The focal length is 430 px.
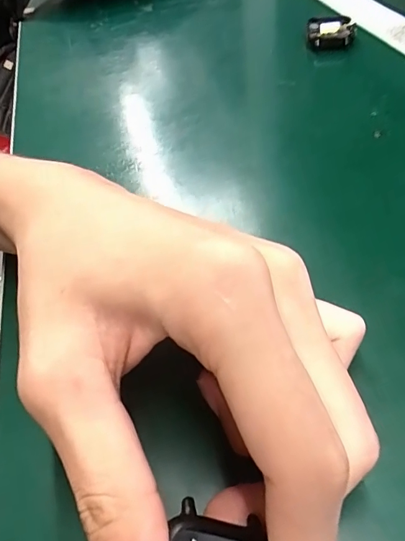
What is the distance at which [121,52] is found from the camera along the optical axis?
15.09 inches

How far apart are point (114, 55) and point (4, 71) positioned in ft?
2.263

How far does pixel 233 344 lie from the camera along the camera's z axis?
9.7 cm

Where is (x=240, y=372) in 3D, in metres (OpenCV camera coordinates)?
(0.009, 0.023, 0.097)

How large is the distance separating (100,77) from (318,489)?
349 mm

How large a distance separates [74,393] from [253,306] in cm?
5.2

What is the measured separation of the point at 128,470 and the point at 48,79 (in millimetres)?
357

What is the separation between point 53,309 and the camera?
0.122 m

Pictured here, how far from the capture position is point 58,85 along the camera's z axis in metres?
0.353

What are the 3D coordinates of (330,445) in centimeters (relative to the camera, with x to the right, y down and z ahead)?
(2.8, 3.8, 9.2)

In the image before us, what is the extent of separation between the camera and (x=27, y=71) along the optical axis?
15.43 inches

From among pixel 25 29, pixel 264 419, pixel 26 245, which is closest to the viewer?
pixel 264 419

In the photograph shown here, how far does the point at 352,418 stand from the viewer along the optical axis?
0.370ft

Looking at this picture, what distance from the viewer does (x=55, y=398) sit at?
0.110 m

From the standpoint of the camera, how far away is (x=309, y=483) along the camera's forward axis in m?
0.091

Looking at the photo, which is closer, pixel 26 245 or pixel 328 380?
pixel 328 380

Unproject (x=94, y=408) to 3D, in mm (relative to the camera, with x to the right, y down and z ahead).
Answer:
(-28, 36, 111)

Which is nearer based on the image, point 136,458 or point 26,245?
point 136,458

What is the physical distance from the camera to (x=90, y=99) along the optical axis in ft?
1.093

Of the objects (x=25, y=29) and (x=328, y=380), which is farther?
(x=25, y=29)

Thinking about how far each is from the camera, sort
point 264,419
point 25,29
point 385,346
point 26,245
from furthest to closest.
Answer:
point 25,29
point 385,346
point 26,245
point 264,419

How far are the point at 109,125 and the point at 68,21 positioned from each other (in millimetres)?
218

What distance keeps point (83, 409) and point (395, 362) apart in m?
0.114
